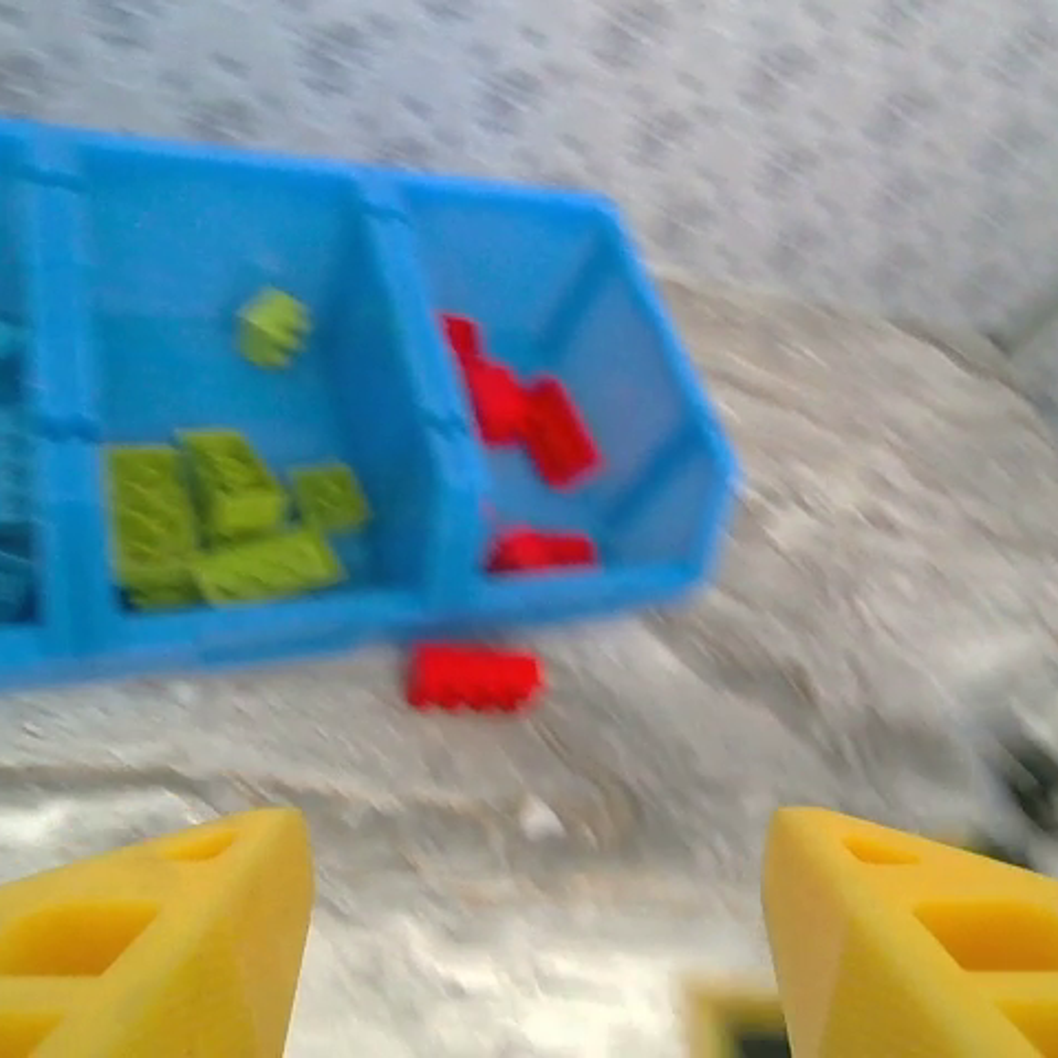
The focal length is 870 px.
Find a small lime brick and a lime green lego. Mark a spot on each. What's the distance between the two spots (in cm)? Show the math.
Small lime brick: pixel (329, 494), depth ≈ 44.6 cm
Lime green lego: pixel (276, 325), depth ≈ 48.3 cm
Difference across the image ≈ 10.4 cm
Depth difference = 48.3 - 44.6 = 3.7 cm
Total distance = √(difference across the image² + depth difference²) = √(10.4² + 3.7²) = 11.0 cm
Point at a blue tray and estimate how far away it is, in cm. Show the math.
Location: (120, 247)
Edges: (272, 157), (272, 657)
Span in pixels = 657 - 157 = 500 px
Real span ≈ 24.5 cm
Distance from the camera = focal length × real span / span in pixels = 870 × 24.5 / 500 = 42.6 cm
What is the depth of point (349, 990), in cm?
35.6
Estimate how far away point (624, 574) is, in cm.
44.8
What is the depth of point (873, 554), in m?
0.619
